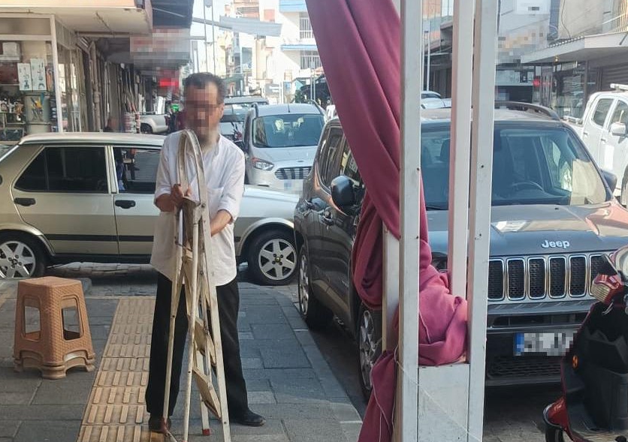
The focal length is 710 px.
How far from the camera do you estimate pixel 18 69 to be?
13.1m

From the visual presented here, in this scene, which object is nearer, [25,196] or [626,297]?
[626,297]

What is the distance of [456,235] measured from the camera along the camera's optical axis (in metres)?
2.81

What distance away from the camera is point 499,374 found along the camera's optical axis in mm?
4236

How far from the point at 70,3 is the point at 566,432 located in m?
11.3

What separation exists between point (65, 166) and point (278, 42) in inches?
2899

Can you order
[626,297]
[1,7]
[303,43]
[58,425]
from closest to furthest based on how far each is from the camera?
[626,297] → [58,425] → [1,7] → [303,43]

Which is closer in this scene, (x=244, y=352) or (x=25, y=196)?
(x=244, y=352)

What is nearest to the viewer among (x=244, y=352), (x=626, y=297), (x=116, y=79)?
(x=626, y=297)

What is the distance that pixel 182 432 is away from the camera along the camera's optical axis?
3.73 m

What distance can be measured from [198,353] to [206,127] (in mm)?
1178

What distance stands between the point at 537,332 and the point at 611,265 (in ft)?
2.53

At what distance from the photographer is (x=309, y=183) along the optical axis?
6.87 meters

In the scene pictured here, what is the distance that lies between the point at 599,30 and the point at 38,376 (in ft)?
75.5

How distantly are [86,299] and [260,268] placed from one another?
2.09 m

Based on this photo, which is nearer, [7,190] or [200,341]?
[200,341]

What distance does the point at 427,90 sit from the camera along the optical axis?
1658cm

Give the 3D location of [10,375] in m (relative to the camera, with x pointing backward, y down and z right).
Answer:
(-4.79, 1.04, -2.04)

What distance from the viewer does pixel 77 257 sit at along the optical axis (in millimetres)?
7936

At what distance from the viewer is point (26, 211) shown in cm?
773

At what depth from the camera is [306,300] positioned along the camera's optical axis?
671cm

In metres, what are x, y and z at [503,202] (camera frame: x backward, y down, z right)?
(-5.16, -0.13, 1.38)

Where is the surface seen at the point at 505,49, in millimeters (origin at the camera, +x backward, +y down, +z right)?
(-8933, -2167, 2419)
